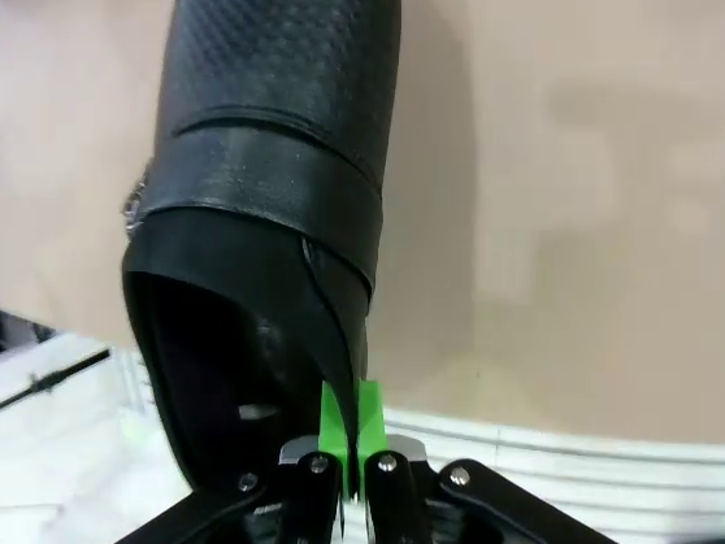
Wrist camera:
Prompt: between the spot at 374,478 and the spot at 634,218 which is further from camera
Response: the spot at 634,218

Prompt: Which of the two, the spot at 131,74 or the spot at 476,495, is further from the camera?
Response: the spot at 131,74

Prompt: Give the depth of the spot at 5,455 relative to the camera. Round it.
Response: 59 cm

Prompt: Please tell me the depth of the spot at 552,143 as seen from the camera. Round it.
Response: 19 cm

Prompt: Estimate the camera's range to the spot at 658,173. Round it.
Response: 17 cm

